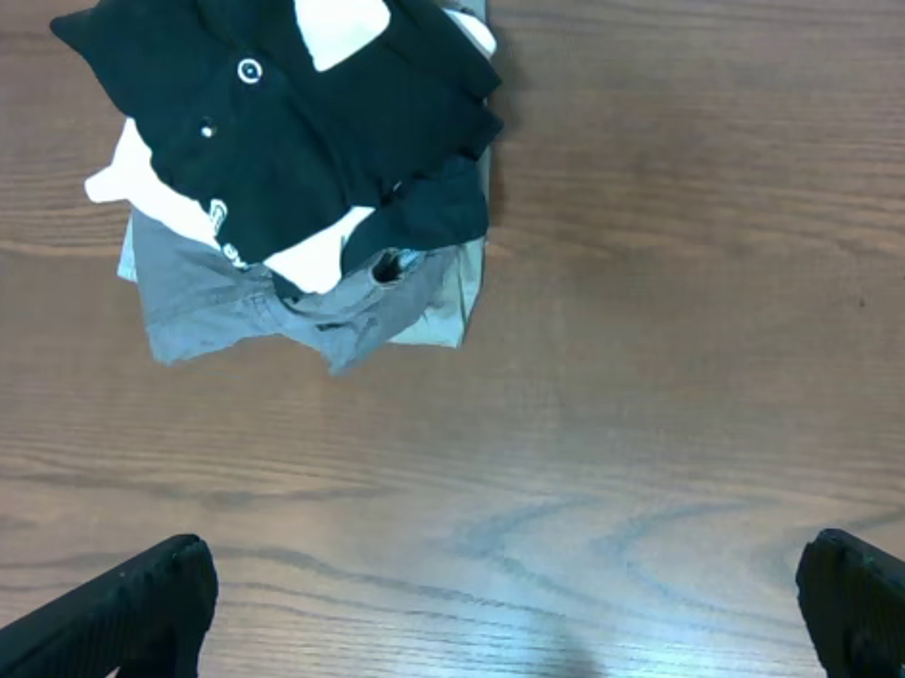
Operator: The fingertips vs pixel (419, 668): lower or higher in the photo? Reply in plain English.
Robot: The fingertips are higher in the photo.
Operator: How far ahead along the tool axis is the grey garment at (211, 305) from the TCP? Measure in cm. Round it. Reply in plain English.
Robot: Depth-wise, along the approach, the grey garment at (211, 305) lies in front of the fingers by 33 cm.
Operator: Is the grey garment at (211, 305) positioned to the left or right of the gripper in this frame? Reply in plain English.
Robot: With respect to the fingers, the grey garment at (211, 305) is located on the left.
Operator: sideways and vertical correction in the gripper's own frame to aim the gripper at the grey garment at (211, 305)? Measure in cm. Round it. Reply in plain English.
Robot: In the gripper frame, pointing the fingers straight at the grey garment at (211, 305) calls for a shift of 21 cm to the left and 9 cm down.
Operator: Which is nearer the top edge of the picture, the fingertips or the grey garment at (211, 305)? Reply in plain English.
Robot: The grey garment at (211, 305) is closer to the top edge than the fingertips.
